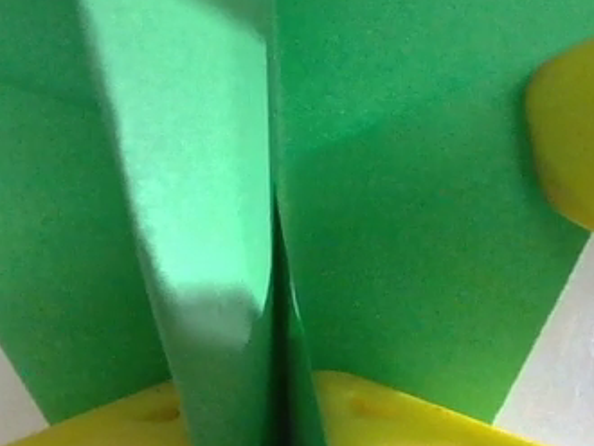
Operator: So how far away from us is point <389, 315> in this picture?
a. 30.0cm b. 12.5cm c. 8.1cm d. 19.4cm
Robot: c
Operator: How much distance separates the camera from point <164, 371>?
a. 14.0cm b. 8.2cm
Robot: b
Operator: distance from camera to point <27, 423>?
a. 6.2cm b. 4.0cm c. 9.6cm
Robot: c
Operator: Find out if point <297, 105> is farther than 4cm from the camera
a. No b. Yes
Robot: b
